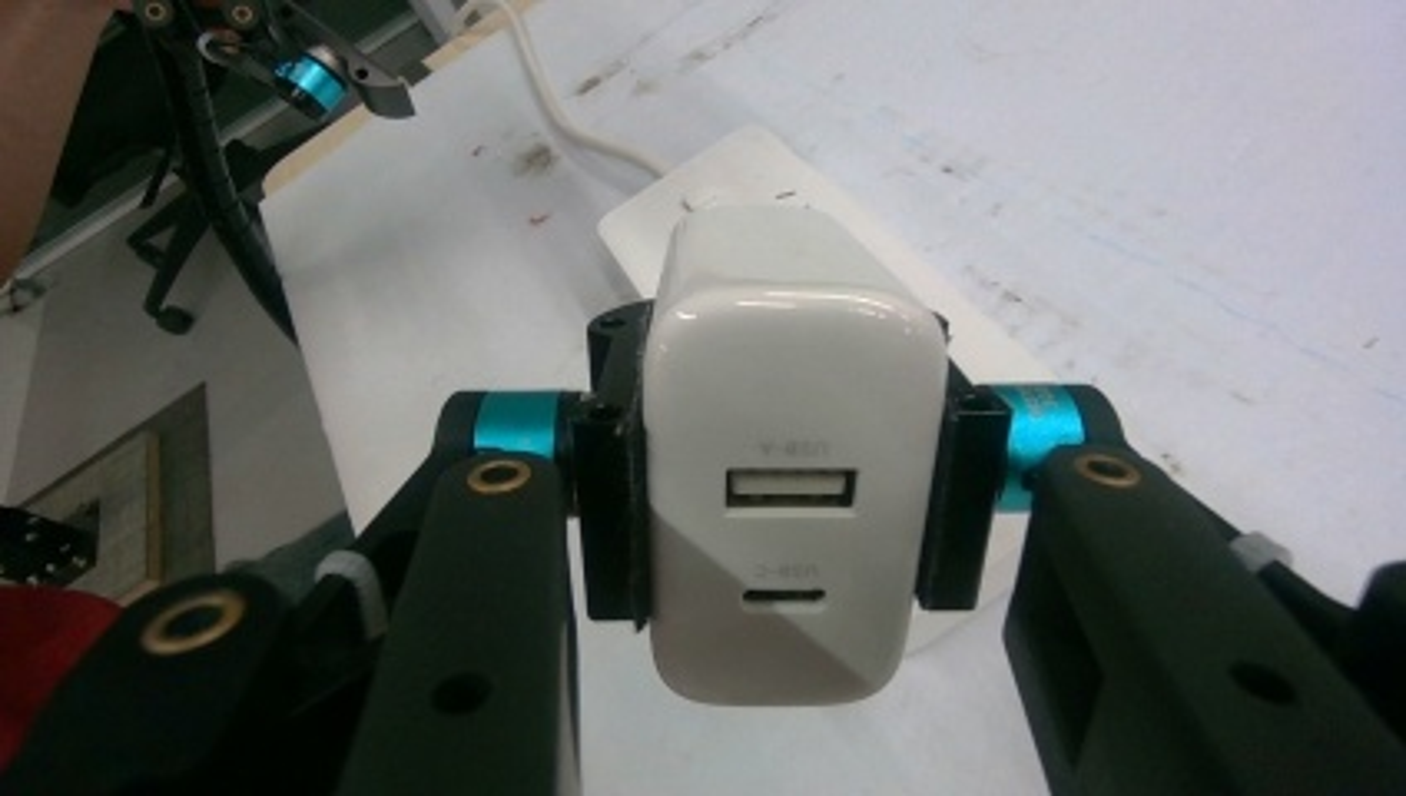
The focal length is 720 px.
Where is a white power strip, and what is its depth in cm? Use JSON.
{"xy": [744, 174], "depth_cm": 30.1}
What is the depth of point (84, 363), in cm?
185.7
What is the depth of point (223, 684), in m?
0.052
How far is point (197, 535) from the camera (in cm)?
134.0
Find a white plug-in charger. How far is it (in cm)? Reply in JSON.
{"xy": [794, 376], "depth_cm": 7.9}
